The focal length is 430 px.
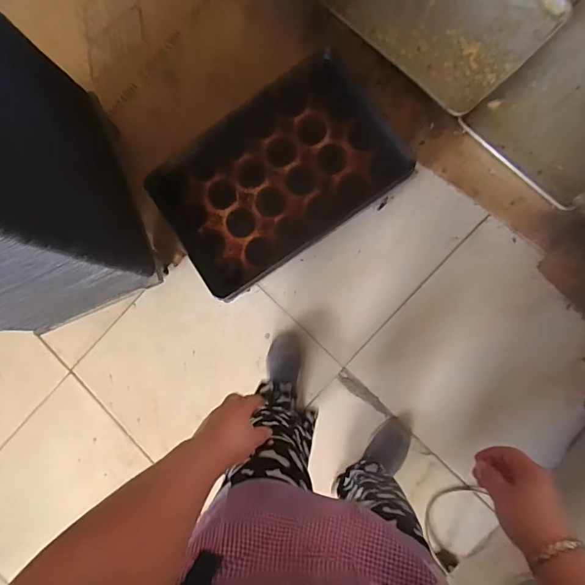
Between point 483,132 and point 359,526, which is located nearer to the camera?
point 359,526

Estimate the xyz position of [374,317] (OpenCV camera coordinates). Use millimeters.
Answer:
(238, 74, 1241)

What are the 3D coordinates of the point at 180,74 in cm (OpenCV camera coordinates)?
(-37.7, -73.2, 143.1)

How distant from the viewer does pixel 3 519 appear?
133.7cm

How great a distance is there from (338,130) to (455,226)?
1.438ft

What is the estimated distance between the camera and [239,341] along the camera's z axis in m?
1.258

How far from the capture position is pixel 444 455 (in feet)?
3.821

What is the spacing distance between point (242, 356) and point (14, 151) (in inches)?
29.96

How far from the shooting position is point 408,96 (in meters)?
1.251

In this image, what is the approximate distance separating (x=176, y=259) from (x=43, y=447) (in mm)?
724

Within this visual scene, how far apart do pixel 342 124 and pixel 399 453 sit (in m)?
0.867

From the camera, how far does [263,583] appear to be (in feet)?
1.456

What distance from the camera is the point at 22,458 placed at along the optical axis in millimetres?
1341

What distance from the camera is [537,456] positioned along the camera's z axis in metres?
1.111

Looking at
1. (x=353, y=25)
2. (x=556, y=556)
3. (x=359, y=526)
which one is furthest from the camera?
(x=353, y=25)

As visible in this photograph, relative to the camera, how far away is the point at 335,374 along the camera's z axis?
1.225 metres

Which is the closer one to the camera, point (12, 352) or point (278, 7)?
point (278, 7)

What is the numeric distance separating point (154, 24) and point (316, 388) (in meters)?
1.303

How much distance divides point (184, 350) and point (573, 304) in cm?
112.7

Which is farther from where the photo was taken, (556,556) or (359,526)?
(359,526)

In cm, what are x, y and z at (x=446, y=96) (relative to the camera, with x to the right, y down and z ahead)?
(41.9, -53.2, 115.6)

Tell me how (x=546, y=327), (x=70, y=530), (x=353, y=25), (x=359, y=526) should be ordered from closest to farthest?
(x=70, y=530) → (x=359, y=526) → (x=546, y=327) → (x=353, y=25)

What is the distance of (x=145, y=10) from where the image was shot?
4.608 feet
